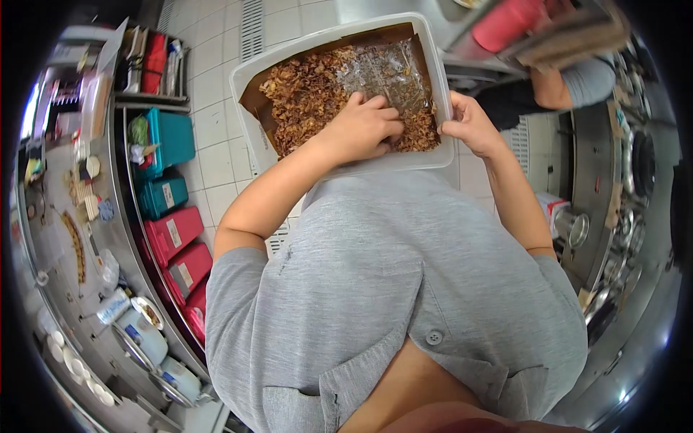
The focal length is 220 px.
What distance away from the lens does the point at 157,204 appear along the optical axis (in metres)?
1.06

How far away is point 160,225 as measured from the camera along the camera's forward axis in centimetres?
104.6

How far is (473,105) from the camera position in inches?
10.56

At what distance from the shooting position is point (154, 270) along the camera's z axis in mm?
876

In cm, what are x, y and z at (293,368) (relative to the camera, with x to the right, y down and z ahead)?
(-4.6, 12.0, 14.2)

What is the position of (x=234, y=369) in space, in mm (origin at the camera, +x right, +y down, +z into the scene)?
(-103, 136, 142)

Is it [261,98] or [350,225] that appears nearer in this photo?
[350,225]

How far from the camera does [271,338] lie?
16.0 cm

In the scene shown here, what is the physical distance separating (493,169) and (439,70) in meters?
0.17

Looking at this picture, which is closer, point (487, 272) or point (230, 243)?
point (487, 272)

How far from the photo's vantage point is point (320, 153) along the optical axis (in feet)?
1.04

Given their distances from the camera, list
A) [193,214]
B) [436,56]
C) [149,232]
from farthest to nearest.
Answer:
1. [193,214]
2. [149,232]
3. [436,56]

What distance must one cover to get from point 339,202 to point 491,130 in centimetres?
24.5

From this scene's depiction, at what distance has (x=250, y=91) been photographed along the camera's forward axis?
353 millimetres

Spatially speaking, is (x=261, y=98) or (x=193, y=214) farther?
(x=193, y=214)

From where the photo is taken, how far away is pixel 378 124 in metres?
0.32

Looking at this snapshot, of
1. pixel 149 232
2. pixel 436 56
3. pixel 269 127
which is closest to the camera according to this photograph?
pixel 436 56

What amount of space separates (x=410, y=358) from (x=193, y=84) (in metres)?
1.94

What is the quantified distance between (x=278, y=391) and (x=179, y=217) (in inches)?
63.73

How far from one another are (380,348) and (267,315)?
10.6cm

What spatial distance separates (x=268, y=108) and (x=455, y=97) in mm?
344

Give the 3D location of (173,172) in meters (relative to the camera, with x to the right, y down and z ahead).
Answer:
(-1.425, -0.356, 1.339)

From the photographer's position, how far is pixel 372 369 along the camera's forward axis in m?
0.12
